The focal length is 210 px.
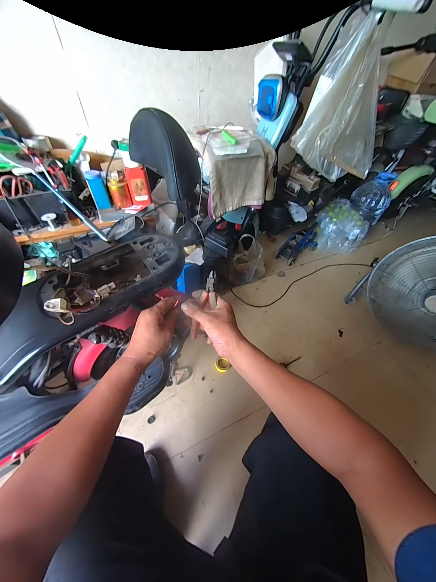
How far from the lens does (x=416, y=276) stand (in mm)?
847

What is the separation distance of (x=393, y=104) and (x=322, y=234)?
0.772m

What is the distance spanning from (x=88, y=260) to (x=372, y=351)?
120.6 cm

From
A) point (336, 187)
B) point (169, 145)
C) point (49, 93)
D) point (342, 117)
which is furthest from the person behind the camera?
point (336, 187)

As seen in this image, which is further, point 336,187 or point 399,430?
point 336,187

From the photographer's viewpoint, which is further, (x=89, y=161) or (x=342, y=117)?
(x=89, y=161)

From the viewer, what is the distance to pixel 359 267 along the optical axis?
1.376 meters

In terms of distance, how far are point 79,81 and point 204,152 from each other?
59.6cm

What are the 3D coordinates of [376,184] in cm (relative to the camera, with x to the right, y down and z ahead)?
(98.4, -66.2, 130.7)

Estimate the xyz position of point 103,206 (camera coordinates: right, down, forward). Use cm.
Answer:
(-47.8, -35.2, 89.0)

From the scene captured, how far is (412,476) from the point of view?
0.252m

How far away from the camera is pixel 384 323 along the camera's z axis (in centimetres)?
102.9

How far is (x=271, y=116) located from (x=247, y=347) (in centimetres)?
89.0

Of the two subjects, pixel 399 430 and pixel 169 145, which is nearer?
pixel 169 145

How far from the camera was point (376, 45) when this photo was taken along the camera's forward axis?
2.045ft

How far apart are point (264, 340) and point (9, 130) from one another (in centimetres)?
130.1

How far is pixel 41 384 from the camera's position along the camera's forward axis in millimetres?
517

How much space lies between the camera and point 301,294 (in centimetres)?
120.2

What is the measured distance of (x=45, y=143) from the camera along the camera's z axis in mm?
869

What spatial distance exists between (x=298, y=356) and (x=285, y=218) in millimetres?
748

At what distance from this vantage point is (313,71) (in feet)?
2.431

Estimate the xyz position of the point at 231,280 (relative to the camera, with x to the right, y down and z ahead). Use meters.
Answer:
(0.079, -0.056, 1.175)

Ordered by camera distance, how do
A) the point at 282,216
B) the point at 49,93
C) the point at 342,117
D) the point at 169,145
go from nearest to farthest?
the point at 169,145, the point at 342,117, the point at 49,93, the point at 282,216
